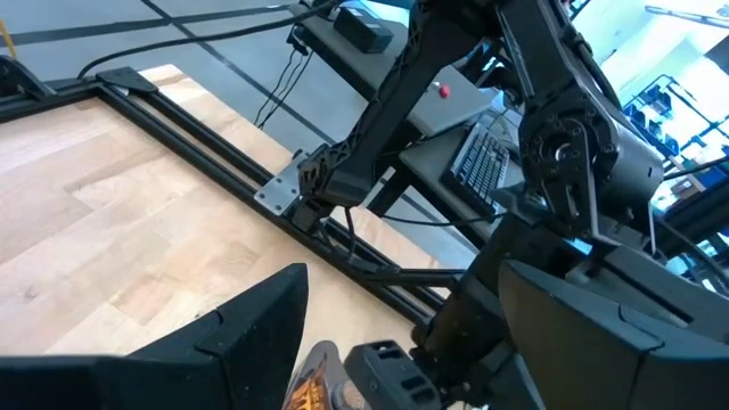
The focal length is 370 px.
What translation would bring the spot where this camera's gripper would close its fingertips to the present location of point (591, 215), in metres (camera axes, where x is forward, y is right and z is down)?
(0.082, 0.107, -0.015)

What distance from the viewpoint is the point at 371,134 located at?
0.48 meters

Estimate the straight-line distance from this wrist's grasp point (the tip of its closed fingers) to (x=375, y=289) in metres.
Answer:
0.50

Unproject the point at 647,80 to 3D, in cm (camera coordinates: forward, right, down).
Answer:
(408.5, 313.5, -143.9)

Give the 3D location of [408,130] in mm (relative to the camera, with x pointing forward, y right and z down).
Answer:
(806, 89, -171)

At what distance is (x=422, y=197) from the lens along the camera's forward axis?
0.83m

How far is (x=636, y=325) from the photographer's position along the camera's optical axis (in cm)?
6.6

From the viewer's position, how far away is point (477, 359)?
24.1 cm

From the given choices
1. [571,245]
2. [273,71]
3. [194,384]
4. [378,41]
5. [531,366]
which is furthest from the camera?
[273,71]

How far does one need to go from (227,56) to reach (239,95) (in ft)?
1.38

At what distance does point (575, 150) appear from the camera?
0.20 m

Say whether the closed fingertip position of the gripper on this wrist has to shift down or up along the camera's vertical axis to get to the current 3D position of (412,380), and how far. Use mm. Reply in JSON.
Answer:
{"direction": "down", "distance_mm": 79}

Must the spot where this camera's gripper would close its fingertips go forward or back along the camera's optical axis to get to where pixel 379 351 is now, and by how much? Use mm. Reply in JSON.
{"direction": "forward", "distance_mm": 111}

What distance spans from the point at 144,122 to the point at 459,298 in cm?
54.1

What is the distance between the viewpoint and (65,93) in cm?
50.3

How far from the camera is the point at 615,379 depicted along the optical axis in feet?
0.21

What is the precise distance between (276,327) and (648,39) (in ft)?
17.51

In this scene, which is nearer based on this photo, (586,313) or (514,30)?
(586,313)

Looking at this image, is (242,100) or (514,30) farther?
(242,100)

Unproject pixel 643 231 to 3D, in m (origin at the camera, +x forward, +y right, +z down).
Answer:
(0.221, 0.167, 0.014)

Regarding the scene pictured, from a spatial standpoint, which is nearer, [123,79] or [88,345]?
[88,345]

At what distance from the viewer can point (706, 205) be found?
0.40 metres

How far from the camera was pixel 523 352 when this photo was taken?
9.4 centimetres

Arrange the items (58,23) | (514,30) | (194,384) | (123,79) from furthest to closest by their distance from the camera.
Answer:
(58,23), (123,79), (514,30), (194,384)

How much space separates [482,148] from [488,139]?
109 mm

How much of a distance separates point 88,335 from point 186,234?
16.1 cm

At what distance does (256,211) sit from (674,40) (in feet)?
16.59
